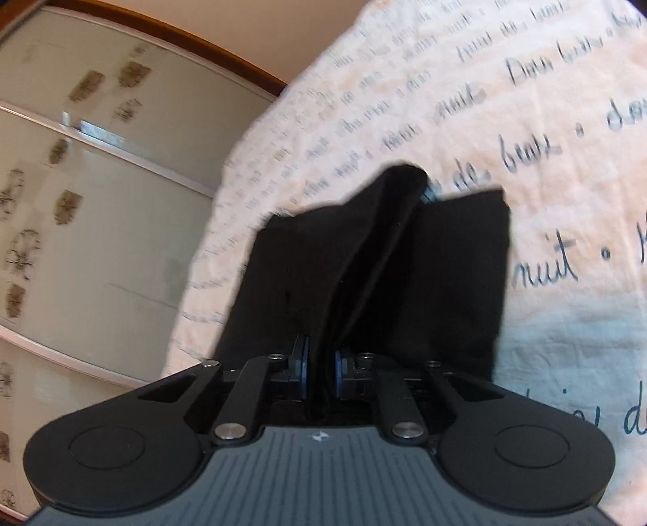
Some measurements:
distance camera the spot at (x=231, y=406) Approx. 2.5 inches
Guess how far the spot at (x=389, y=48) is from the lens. Approx. 11.7 inches
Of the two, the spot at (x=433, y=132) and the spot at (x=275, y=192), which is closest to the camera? The spot at (x=433, y=132)
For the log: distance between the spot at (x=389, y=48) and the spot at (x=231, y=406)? Approx. 15.9 inches
